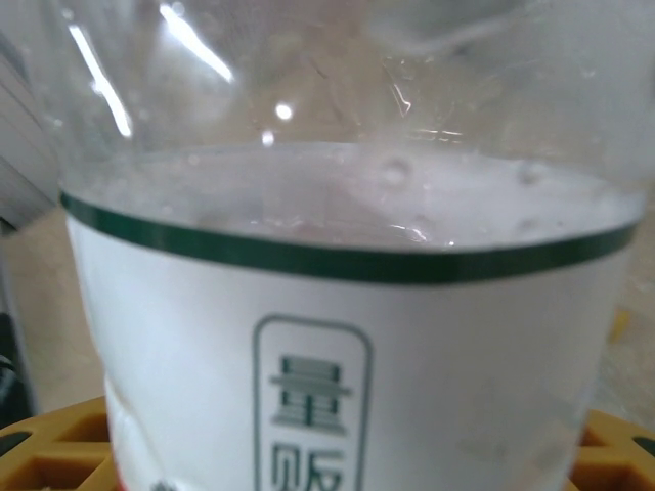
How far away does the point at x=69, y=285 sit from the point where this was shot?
It's 52.5 centimetres away.
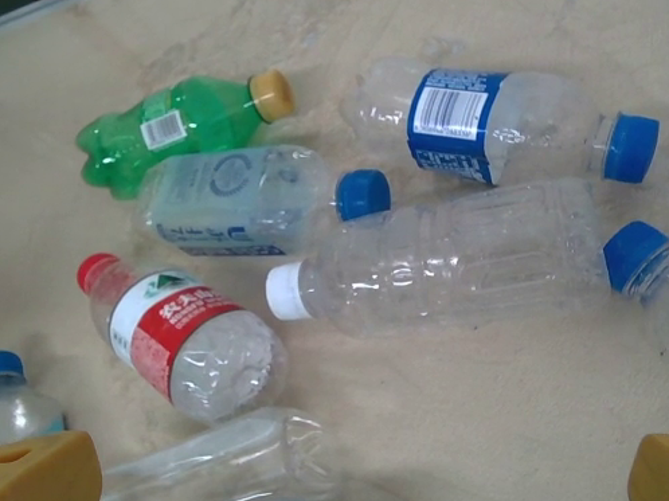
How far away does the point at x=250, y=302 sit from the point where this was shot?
It's 33.6 centimetres away.
